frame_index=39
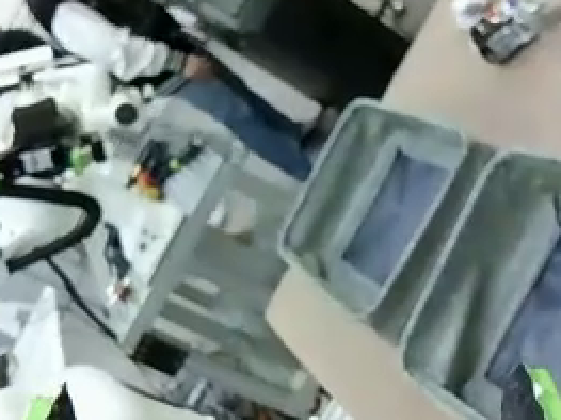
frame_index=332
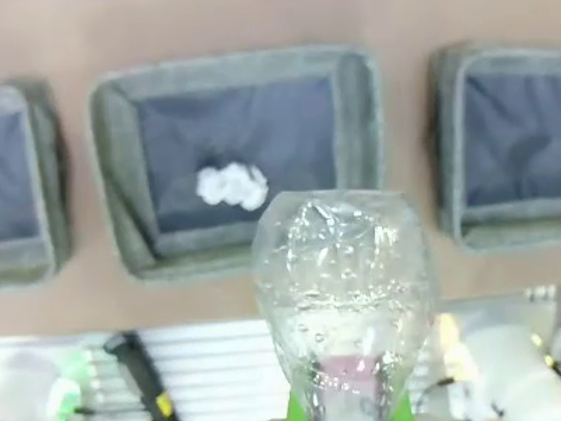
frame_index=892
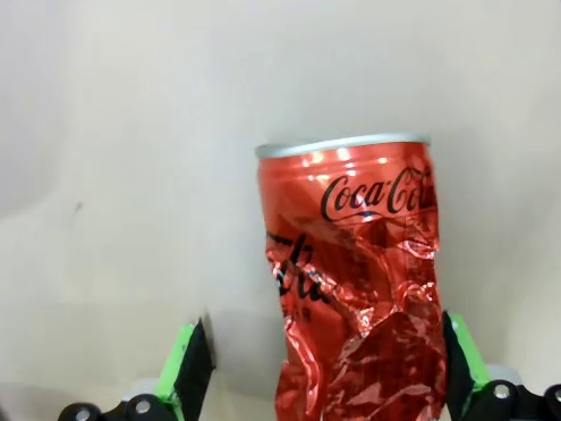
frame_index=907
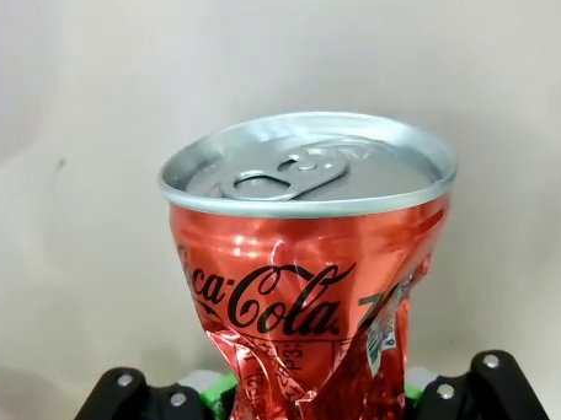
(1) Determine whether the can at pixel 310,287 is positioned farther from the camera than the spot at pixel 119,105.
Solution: no
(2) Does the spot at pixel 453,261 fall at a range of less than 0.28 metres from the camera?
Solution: yes
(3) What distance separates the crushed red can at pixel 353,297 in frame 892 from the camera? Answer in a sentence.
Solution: The crushed red can at pixel 353,297 in frame 892 lies at roughly 0.10 metres from the camera.
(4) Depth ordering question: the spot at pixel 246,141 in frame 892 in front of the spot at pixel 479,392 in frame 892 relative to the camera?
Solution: no
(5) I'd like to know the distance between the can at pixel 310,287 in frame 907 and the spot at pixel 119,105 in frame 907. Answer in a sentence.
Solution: The distance from the can at pixel 310,287 in frame 907 to the spot at pixel 119,105 in frame 907 is 0.09 metres.
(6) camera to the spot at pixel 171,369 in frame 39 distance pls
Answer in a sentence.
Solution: From where the picture was taken, the spot at pixel 171,369 in frame 39 is about 2.28 metres away.
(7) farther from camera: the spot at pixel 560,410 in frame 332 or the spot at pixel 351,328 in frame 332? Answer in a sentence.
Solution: Out of the spot at pixel 560,410 in frame 332 and the spot at pixel 351,328 in frame 332, the one further from the camera is the spot at pixel 560,410 in frame 332.
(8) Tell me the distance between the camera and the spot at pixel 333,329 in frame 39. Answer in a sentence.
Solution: The spot at pixel 333,329 in frame 39 sits 0.95 metres from the camera.
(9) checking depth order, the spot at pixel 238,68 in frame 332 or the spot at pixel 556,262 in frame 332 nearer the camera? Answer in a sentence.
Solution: Of the spot at pixel 238,68 in frame 332 and the spot at pixel 556,262 in frame 332, nearest the camera position is the spot at pixel 238,68 in frame 332.
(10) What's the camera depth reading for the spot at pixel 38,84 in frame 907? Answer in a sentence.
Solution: The camera is separated from the spot at pixel 38,84 in frame 907 by 0.13 metres.
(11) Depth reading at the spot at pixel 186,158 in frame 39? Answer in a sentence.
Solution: Measured from the camera, the spot at pixel 186,158 in frame 39 is 2.33 metres away.
